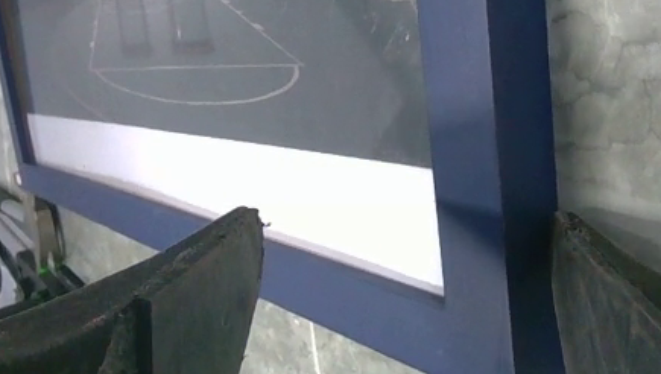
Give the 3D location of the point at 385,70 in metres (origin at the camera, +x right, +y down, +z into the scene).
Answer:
(0.015, -0.031, 0.176)

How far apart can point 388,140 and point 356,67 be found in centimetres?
2.3

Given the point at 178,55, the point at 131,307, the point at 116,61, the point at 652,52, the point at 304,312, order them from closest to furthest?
the point at 131,307 < the point at 652,52 < the point at 304,312 < the point at 178,55 < the point at 116,61

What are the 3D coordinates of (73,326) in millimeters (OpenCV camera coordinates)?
(-31, 17, 86)

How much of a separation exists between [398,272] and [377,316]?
0.014 metres

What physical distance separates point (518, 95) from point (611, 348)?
61 mm

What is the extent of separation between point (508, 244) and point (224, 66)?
14.5cm

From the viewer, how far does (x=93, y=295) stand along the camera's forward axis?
10.0 centimetres

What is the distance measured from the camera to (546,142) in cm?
14.2

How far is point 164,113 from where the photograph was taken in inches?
11.71

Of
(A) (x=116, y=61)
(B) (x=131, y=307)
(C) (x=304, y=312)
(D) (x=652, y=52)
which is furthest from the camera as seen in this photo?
(A) (x=116, y=61)

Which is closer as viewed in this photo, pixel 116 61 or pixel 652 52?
pixel 652 52

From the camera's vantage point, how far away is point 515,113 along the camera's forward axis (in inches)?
5.36

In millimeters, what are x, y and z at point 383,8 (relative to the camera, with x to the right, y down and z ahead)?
(14, -47, 171)

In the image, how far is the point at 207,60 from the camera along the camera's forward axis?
0.846ft

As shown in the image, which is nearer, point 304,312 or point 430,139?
point 430,139

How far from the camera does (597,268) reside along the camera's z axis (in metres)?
0.101

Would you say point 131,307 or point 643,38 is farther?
point 643,38

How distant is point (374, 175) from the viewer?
7.43 inches

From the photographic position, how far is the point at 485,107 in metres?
0.135

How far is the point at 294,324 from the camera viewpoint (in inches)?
10.40

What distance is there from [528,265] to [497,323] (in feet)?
0.049

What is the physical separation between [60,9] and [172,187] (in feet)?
0.471
